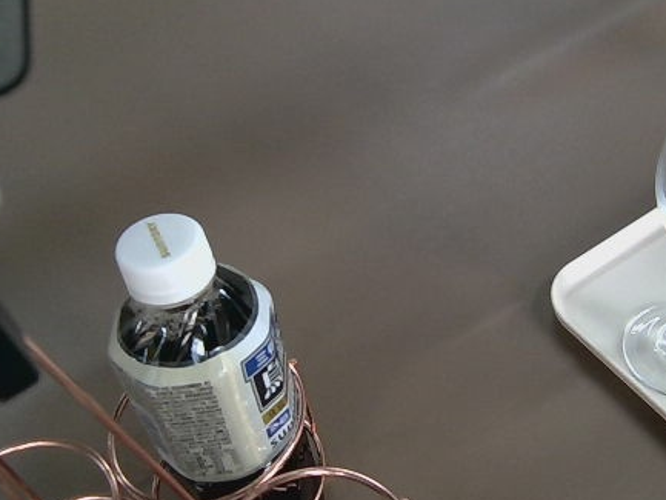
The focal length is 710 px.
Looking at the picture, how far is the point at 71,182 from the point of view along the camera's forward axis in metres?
0.626

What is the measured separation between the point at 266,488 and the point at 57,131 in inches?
19.44

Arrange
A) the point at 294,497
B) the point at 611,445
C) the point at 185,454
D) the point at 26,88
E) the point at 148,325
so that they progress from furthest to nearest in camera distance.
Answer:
1. the point at 26,88
2. the point at 611,445
3. the point at 294,497
4. the point at 185,454
5. the point at 148,325

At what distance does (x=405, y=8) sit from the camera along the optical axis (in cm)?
72.2

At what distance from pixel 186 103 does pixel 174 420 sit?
1.494 feet

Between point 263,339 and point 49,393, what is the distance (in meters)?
0.277

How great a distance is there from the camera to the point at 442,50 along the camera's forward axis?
0.665 m

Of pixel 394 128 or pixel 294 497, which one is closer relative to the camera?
pixel 294 497

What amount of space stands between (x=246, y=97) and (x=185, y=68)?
0.287 feet

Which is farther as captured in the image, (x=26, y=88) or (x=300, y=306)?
(x=26, y=88)

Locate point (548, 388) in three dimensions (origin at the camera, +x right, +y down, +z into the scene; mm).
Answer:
(130, 83, 416)

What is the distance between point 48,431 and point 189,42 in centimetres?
43.1

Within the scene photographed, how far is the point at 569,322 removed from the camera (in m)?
0.436

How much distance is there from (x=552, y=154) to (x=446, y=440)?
0.844ft

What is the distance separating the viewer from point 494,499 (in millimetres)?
379

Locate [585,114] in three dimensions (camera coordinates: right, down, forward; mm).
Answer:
(206, -111, 572)

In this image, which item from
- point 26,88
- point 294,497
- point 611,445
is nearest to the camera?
point 294,497

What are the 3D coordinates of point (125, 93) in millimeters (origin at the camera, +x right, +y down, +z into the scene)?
(-195, -148, 701)

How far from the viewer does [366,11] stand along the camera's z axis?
0.731 metres

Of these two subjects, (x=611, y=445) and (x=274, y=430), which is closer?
(x=274, y=430)

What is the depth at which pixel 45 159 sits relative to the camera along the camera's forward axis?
0.653 m

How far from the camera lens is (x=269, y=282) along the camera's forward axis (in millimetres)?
512

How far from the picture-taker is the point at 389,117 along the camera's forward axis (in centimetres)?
61.1
